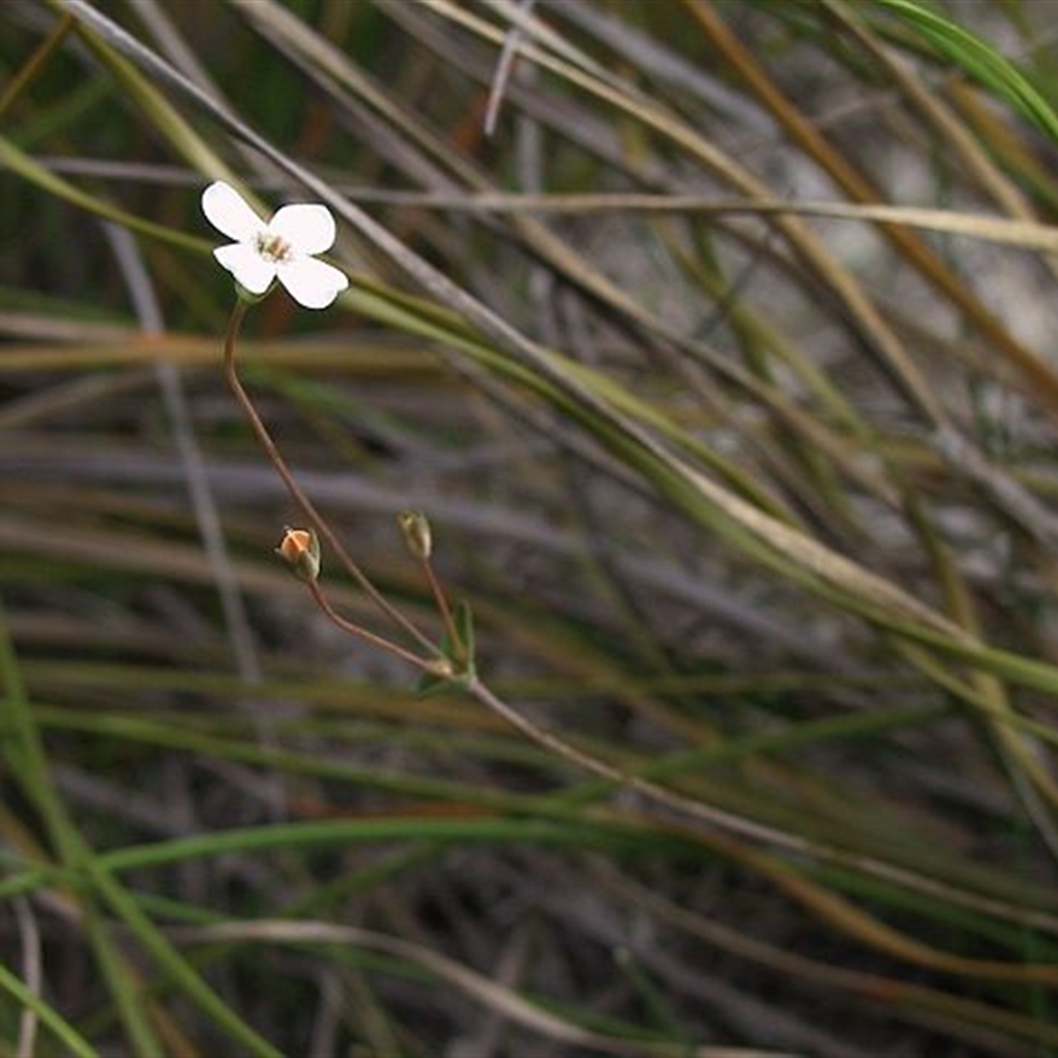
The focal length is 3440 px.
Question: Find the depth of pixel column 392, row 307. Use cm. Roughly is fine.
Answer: 31 cm

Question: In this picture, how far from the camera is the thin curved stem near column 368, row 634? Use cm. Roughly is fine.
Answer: 27 cm

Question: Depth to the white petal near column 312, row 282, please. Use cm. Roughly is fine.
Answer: 24 cm

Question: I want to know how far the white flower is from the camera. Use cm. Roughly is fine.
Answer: 25 cm

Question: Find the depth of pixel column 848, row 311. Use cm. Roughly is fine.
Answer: 34 cm

